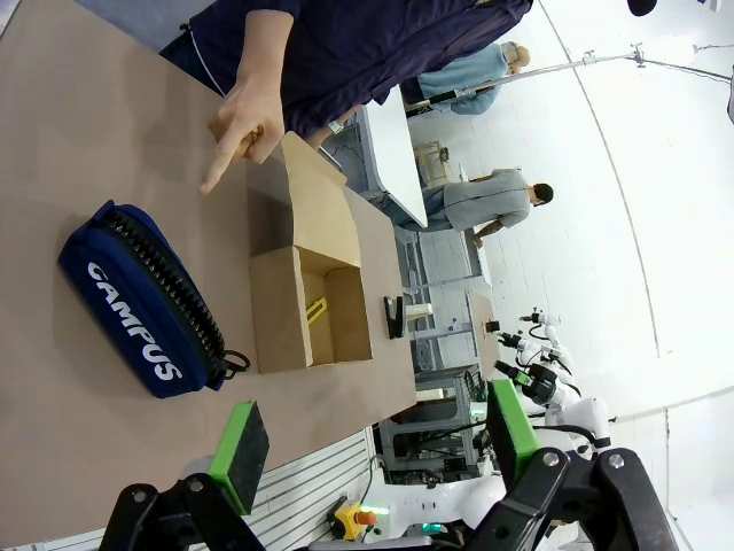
camera-to-point at column 365, row 218 minus camera-to-point at column 107, row 260? No need to be exact. Don't use digits.
eighty centimetres
camera-to-point at column 613, row 198 minus camera-to-point at column 88, row 229? No need to be exact. Don't use digits.
three hundred forty-five centimetres
camera-to-point at column 434, row 177 minus camera-to-point at column 428, row 351? No need to be exact. Don't use digits.
sixty-one centimetres
Is the gap between the camera and the point at column 342, row 452 smaller than 74 centimetres?
no
Give the 3D distance separating the point at column 107, row 260 and the point at column 428, row 351. No need to be exact. Don't use digits.
three hundred seventy-four centimetres
